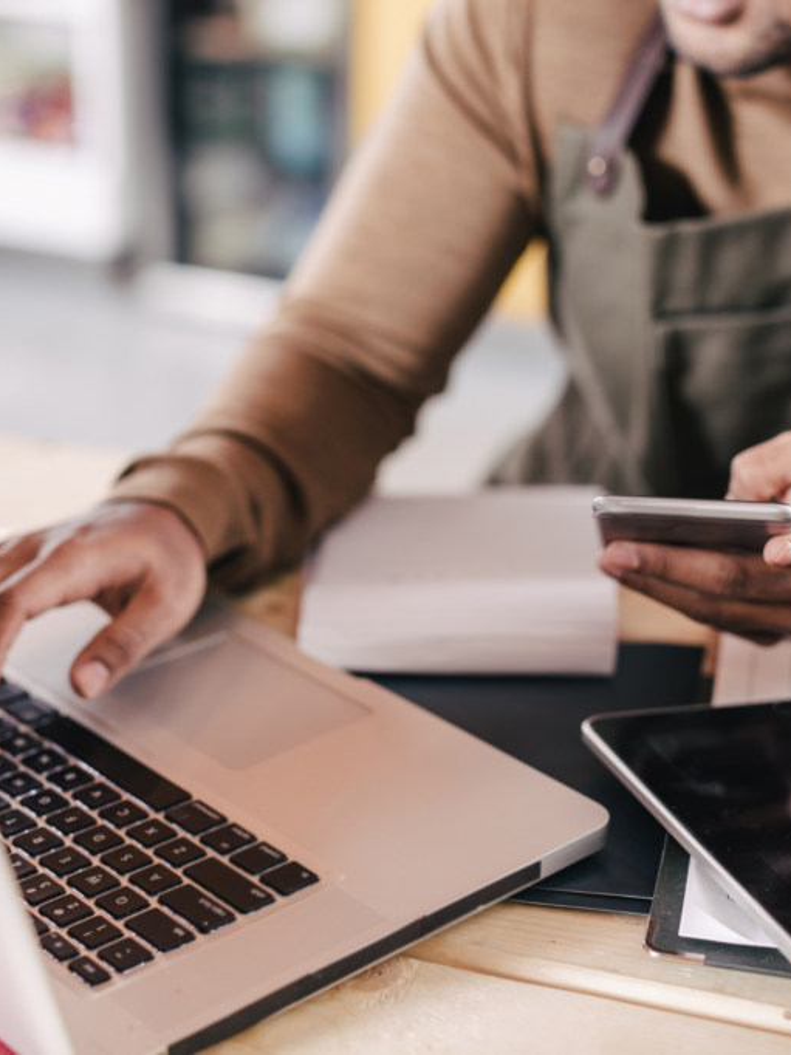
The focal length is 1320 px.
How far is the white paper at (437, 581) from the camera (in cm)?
76.3
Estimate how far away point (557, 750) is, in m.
0.707
